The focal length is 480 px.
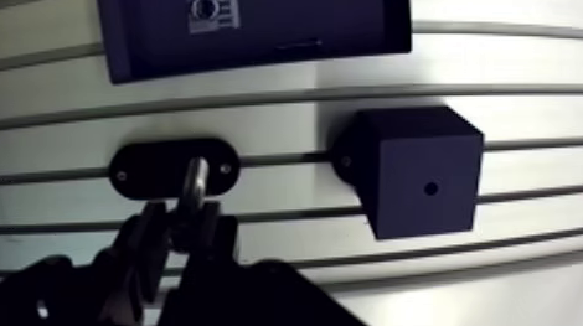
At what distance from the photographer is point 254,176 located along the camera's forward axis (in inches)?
14.82

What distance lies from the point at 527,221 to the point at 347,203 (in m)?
0.183

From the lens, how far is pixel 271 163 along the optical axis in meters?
0.379

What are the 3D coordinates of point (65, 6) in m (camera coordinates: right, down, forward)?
(-0.168, -0.118, 0.313)

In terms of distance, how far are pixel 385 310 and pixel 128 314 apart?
1.138 ft

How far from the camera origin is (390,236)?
1.062 ft

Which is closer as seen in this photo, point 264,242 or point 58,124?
point 58,124

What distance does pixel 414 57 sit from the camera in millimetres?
348

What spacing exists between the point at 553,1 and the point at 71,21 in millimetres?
384

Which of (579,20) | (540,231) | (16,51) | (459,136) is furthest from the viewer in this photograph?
(540,231)

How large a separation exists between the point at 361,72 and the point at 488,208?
0.175 metres

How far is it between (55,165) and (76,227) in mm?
64

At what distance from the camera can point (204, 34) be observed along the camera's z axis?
1.065 feet

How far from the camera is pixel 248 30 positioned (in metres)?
0.326

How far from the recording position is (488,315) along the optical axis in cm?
44.3

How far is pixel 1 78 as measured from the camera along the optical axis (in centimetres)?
32.7

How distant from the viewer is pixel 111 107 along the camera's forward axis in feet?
1.154

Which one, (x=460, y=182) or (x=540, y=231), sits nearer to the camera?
(x=460, y=182)

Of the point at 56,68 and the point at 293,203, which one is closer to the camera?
the point at 56,68

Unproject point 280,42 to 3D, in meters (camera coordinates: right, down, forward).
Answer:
(-0.007, -0.085, 0.331)

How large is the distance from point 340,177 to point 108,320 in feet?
0.916

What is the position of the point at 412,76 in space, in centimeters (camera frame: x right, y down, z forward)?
(9.3, -6.7, 35.4)

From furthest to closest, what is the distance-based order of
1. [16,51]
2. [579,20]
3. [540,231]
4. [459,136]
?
[540,231]
[579,20]
[16,51]
[459,136]
